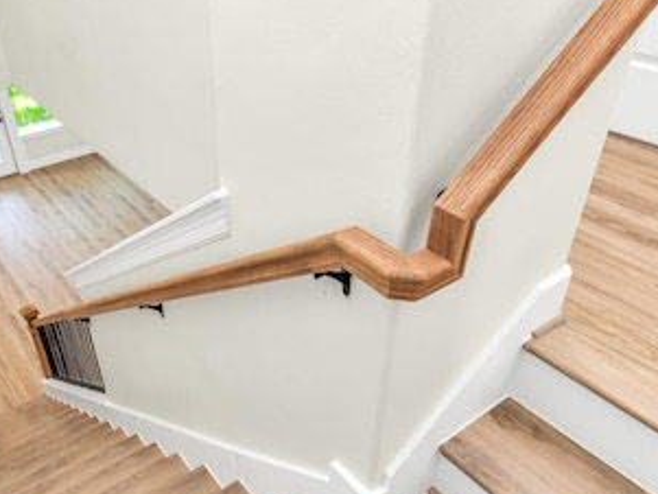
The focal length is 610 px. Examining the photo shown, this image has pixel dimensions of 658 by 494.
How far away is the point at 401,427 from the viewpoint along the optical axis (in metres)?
1.31

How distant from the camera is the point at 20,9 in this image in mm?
2577

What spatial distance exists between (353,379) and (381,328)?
0.58 feet

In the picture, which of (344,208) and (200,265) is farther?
(200,265)

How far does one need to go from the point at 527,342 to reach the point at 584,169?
16.4 inches

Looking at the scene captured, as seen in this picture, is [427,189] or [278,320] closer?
[427,189]

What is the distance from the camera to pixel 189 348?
1892 mm

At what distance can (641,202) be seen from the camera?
218 centimetres

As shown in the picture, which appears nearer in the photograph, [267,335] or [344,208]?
[344,208]

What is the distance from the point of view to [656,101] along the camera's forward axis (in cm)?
253

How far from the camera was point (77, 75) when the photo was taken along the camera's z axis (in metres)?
2.43

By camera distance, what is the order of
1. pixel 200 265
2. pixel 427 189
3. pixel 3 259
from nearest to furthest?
1. pixel 427 189
2. pixel 200 265
3. pixel 3 259

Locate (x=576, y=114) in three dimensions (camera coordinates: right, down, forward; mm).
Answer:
(459, -245, 1247)

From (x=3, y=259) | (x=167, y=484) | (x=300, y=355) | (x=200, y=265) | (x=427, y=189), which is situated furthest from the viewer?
(x=3, y=259)

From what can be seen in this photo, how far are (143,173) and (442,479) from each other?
4.98 feet

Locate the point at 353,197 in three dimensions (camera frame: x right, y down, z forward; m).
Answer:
(0.03, -0.08, 1.07)

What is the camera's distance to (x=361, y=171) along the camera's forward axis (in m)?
1.03

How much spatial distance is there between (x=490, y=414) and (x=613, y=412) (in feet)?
0.89

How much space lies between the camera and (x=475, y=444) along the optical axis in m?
1.46

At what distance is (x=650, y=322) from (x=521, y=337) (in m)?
0.38

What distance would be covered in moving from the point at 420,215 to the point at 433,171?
7 cm

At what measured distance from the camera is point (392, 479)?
1.36 m

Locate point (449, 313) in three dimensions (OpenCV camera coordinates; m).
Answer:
(0.23, 0.14, 1.24)
